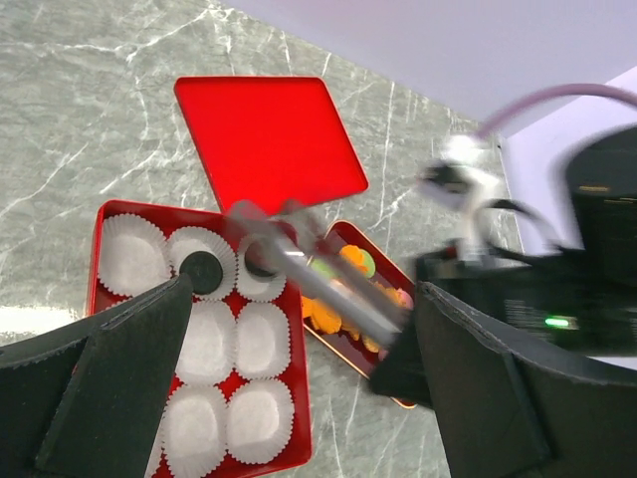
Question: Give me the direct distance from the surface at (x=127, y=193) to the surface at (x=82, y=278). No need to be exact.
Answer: That's roughly 10 cm.

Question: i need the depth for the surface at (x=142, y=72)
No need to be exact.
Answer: Approximately 47 cm.

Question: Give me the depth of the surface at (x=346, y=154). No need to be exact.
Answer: About 61 cm from the camera.

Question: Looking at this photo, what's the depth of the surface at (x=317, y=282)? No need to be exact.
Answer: 29 cm from the camera.

